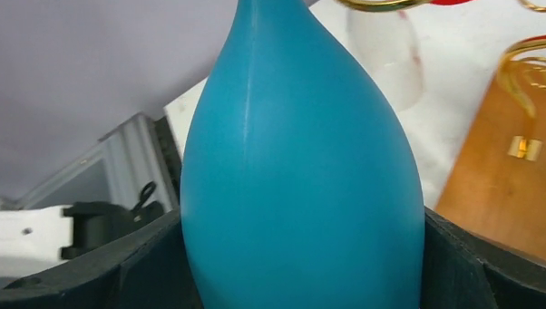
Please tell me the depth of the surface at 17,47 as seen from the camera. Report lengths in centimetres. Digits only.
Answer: 56
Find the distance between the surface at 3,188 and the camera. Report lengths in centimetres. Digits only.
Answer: 72
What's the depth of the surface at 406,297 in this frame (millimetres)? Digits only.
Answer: 103
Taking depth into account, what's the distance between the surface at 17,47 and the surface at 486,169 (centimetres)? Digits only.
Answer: 61
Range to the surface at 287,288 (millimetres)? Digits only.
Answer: 92
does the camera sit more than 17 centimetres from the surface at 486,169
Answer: Yep
